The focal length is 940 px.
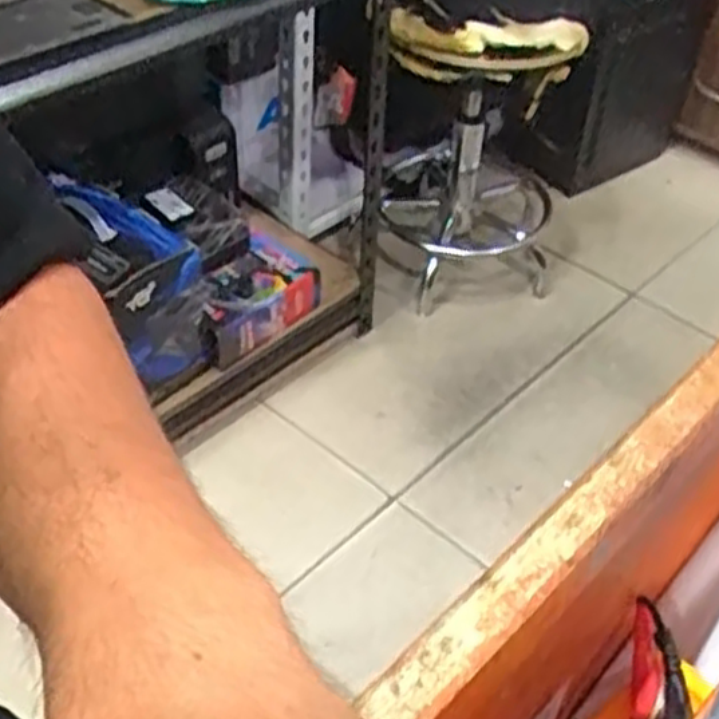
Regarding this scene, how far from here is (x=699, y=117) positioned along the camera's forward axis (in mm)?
2106

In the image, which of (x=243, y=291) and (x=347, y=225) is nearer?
(x=243, y=291)

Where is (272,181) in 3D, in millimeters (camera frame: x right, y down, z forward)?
(-149, -306, 1630)

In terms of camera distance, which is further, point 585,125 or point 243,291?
point 585,125

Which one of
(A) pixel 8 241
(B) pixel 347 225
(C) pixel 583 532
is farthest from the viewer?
(B) pixel 347 225

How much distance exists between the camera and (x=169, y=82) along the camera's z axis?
4.767ft

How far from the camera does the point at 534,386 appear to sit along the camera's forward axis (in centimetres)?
138.6

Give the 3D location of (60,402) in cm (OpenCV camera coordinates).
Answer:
(-8.6, 1.2, 27.4)

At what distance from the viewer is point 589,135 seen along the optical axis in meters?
2.063

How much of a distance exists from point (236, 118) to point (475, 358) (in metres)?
0.577

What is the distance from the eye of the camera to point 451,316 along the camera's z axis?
1.558 meters

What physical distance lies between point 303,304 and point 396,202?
46.0cm

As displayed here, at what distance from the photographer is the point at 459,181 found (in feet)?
5.313

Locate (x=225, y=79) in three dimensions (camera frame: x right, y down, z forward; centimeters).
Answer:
(-21.6, -45.3, 154.1)

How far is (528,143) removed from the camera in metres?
2.123

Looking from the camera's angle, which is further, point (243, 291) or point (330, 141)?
point (330, 141)

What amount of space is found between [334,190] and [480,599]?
148.2 centimetres

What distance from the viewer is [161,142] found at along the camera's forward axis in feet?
4.799

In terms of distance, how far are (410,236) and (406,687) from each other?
1.440 meters

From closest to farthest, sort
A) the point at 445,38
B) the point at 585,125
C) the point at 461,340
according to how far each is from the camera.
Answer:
the point at 445,38 → the point at 461,340 → the point at 585,125

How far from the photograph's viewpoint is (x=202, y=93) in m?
1.480

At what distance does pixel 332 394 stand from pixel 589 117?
0.905 metres

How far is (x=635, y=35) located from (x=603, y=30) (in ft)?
0.322
